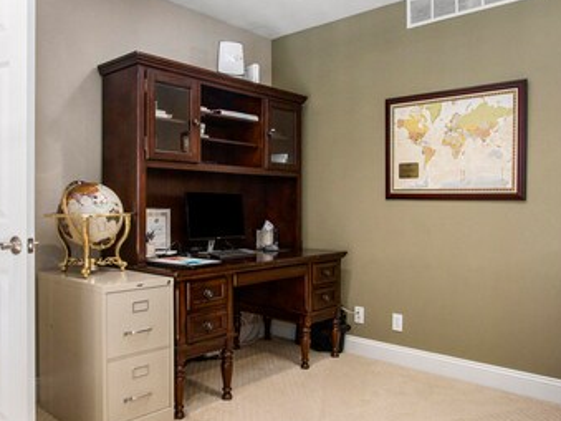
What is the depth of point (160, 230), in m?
3.27
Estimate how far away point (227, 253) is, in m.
3.31
